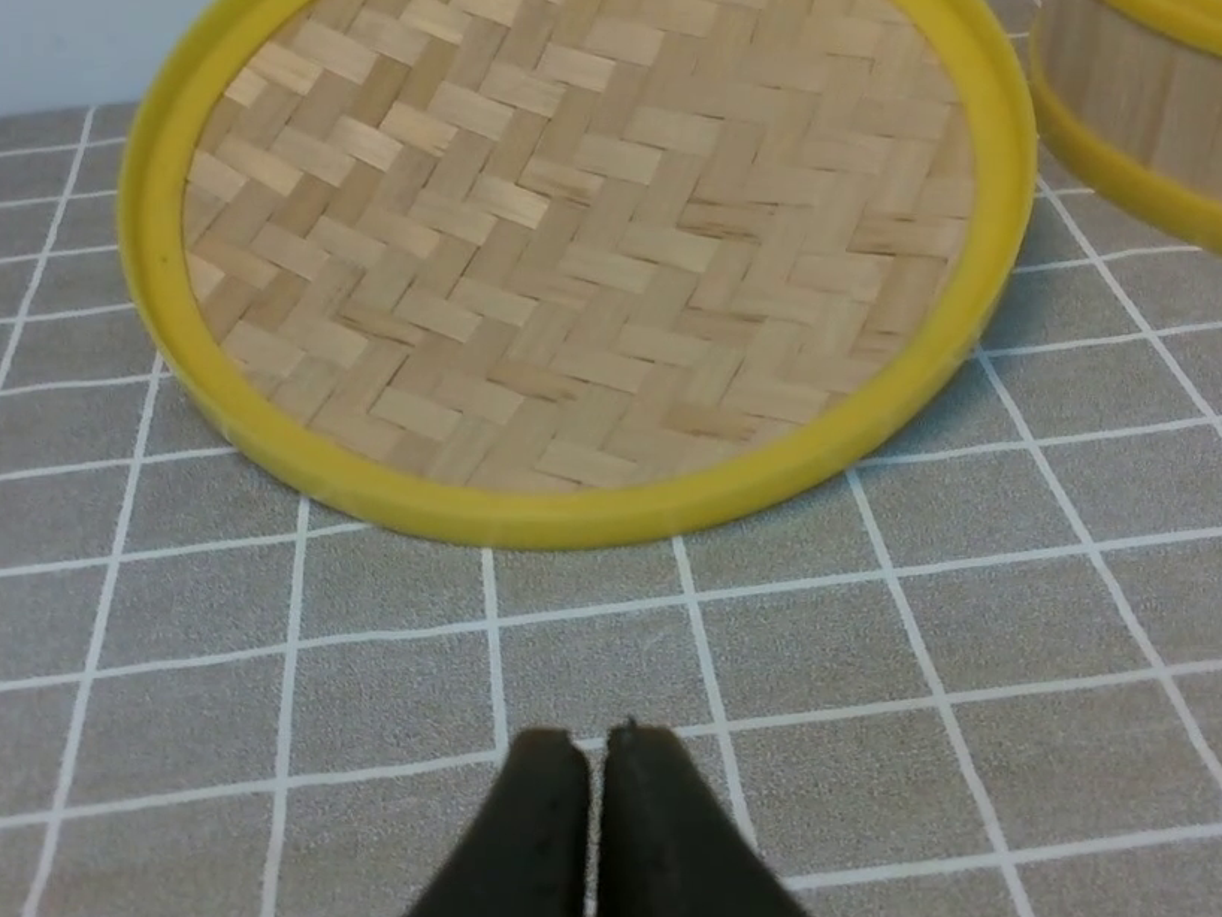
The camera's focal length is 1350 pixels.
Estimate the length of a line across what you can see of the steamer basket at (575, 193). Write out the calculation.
Real span ~ 24.5 cm
Edge pixels: (123, 242), (1018, 242)
Apparent span = 1018 - 123 = 895 px
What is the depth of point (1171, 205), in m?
0.41
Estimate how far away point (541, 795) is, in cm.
10.0
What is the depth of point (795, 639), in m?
0.30
